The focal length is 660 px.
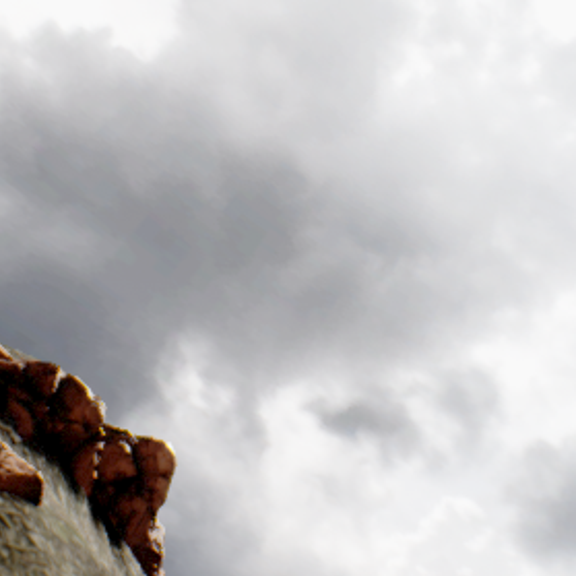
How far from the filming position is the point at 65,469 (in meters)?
45.5

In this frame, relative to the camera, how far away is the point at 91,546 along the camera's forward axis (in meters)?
41.2

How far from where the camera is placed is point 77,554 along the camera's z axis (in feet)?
116

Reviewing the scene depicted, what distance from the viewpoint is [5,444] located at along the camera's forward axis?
37.1m

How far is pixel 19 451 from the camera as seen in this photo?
41503 mm

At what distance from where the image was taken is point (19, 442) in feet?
138

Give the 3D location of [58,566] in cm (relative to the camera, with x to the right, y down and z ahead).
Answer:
(-925, 1101, 3251)

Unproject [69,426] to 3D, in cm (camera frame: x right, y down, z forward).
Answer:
(-1308, 767, 4585)

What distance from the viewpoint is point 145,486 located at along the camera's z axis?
182 feet

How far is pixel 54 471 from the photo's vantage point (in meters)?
43.4

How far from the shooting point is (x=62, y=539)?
115 feet
